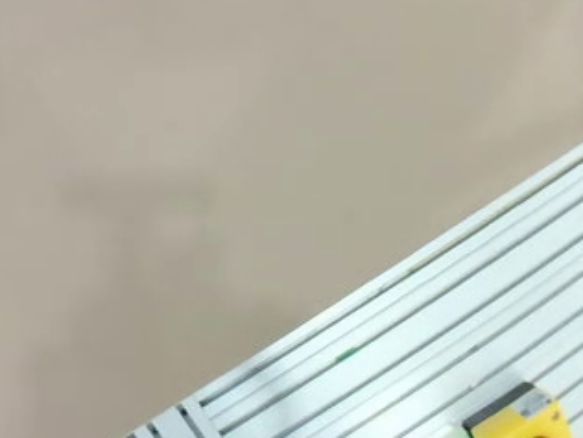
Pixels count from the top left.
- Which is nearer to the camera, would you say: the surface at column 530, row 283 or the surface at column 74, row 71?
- The surface at column 74, row 71.
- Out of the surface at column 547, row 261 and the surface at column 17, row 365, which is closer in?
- The surface at column 17, row 365.
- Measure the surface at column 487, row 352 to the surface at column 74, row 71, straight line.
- 16.3 inches.
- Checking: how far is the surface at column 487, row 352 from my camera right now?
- 22.4 inches.
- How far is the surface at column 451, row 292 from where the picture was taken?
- 22.1 inches.
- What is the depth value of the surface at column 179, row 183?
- 15.1 inches.
